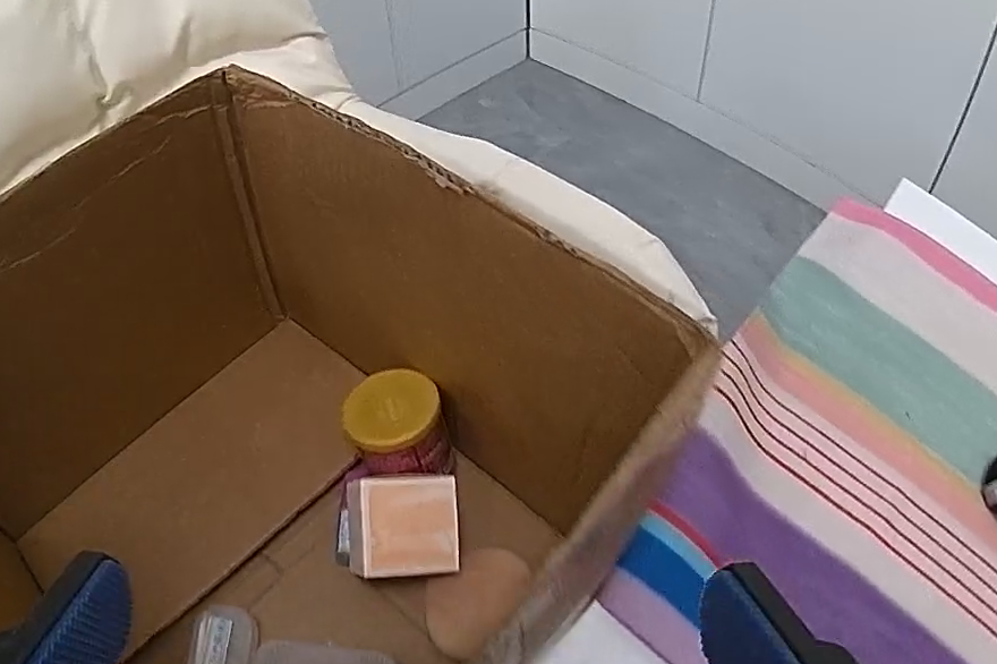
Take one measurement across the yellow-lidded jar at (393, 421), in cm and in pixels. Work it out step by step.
Real size ≈ 5.8 cm
Opposite edges: (342, 424), (445, 420)
Size in pixels = √((445 − 342)² + (424 − 420)²) = 103 px
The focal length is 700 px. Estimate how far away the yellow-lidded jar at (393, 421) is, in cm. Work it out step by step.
Depth = focal length × real size / size in pixels = 700 × 5.8 / 103 = 39.4 cm
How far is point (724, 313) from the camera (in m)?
1.001
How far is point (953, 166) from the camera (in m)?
0.822
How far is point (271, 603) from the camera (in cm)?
39.1
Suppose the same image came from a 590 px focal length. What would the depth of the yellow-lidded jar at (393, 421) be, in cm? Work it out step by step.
Depth = focal length × real size / size in pixels = 590 × 5.8 / 103 = 33.2 cm
